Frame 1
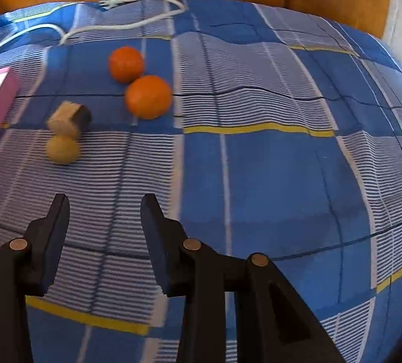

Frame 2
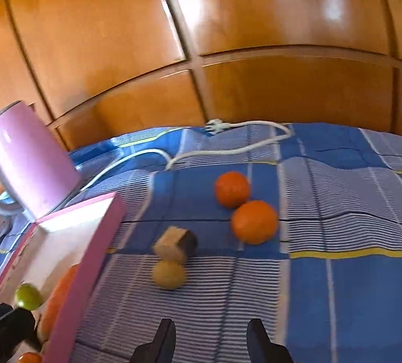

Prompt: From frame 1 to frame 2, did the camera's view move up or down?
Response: up

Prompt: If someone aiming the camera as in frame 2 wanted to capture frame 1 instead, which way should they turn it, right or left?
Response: right

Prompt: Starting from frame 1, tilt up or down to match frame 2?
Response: up

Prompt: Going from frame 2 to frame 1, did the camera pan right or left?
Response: right

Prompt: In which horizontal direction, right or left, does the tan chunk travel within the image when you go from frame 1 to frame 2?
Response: right

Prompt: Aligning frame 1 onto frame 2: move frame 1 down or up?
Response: down

